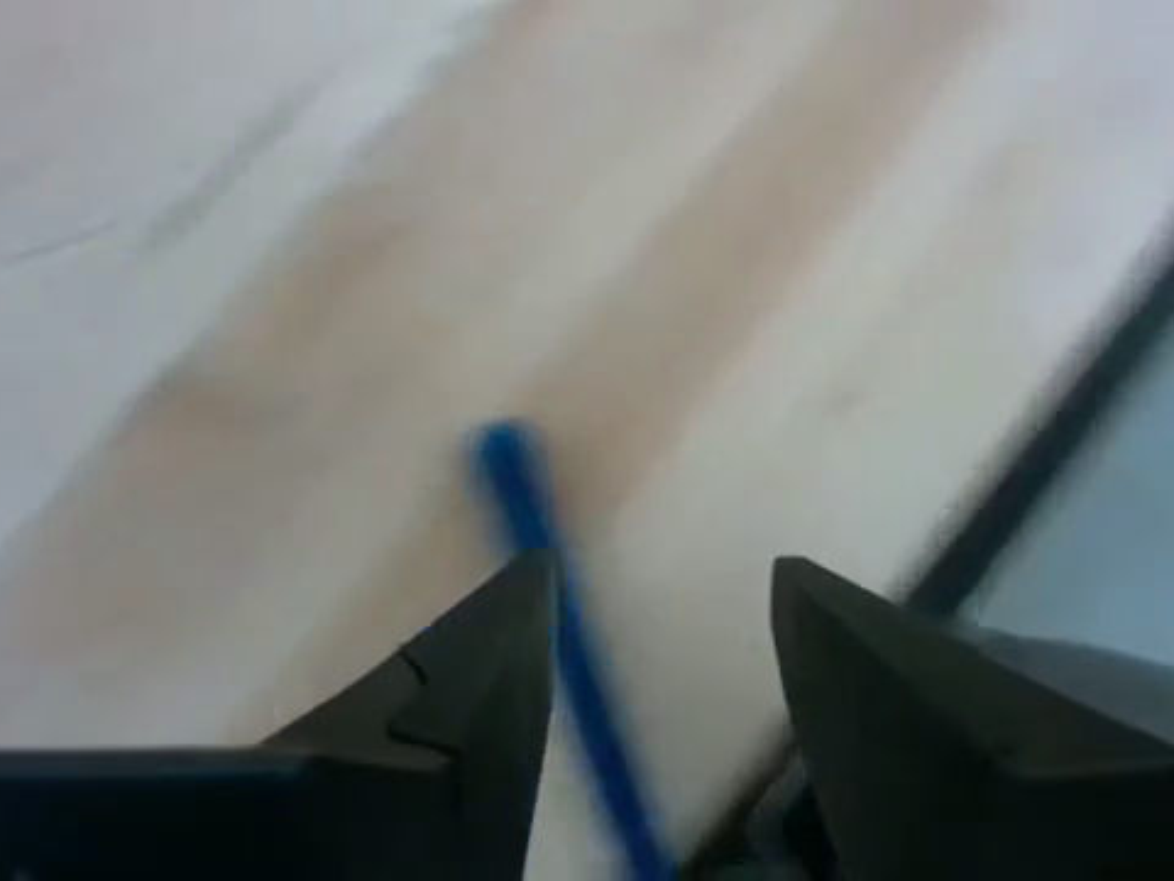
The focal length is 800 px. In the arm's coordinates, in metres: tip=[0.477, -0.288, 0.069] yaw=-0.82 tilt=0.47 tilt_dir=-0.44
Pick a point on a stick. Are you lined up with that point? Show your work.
Stick: at (522, 490)
Where the gripper would land: (561, 521)
Gap right in the image ≈ -0.009 m
Gap up in the image ≈ 0.008 m
Image right, in the arm's axes = (cos(yaw), sin(yaw)) = (cos(-0.82), sin(-0.82)) = (0.682, -0.731)
Image up, in the arm's axes = (-sin(yaw), cos(yaw)) = (0.731, 0.682)
Move = gap right * image right + gap up * image up = -0.009 * (0.682, -0.731) + 0.008 * (0.731, 0.682) = (0.000, 0.012) m
Goal = tip + move = (0.477, -0.288) + (0.000, 0.012) = (0.477, -0.276) m
Distance to move = sqrt(0.000^2 + 0.012^2) = 0.012 m
Lined up (within 0.02 m)? 0.012 < 0.02, so yes
